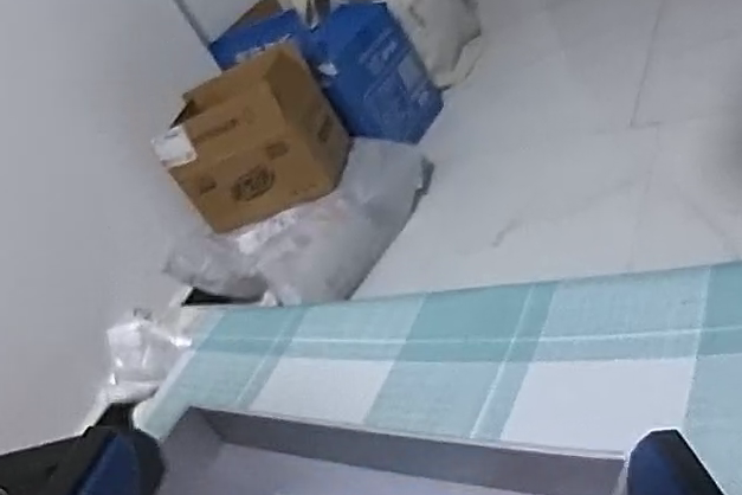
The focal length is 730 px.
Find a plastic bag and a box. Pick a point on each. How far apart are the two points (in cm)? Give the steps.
Plastic bag: pixel (311, 252), depth ~ 113.6 cm
Box: pixel (252, 146), depth ~ 118.2 cm
Offset across the image ~ 20.2 cm
Depth offset = 118.2 - 113.6 = 4.6 cm
Straight-line distance = sqrt(offset across the image**2 + depth offset**2) = sqrt(20.2**2 + 4.6**2) = 20.7 cm
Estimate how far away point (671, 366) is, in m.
0.25
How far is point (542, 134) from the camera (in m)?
1.29
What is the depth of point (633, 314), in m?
0.28
